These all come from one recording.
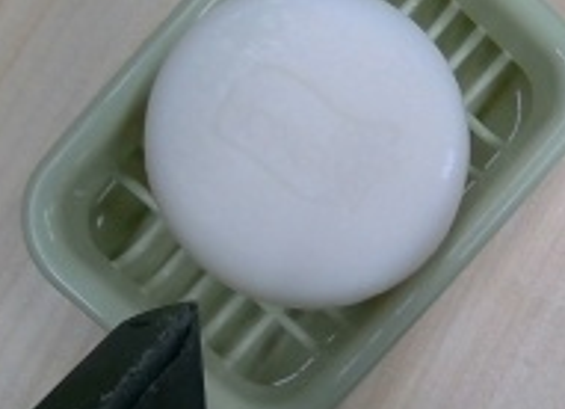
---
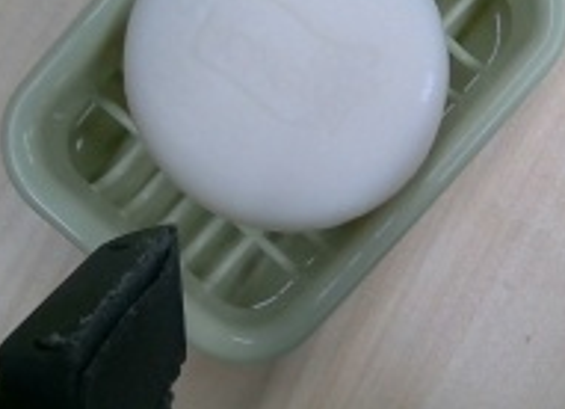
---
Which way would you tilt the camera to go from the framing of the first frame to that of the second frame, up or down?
Down

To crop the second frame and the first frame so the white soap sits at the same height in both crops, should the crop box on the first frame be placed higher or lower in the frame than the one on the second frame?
Lower

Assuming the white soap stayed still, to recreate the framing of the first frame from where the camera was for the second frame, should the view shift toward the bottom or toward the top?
Toward the top

